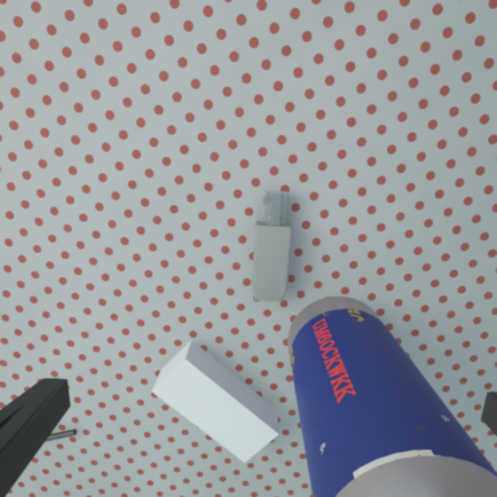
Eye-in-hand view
### Tool tip moves 21 centimetres along its heading. Still short of the plug at (272, 248) afterwards?
No

### Tell me the horizontal and vertical moves to align the end effector with the bottle at (374, 413).
Right: 3.1 centimetres / down: 2.3 centimetres

### Report the distance point (428, 177) lies ahead of the fingertips along the gripper's heading.
10.3 centimetres

### To aim at the block at (216, 402), where should the TCP go, across and up or down?
Left: 2.3 centimetres / down: 7.2 centimetres

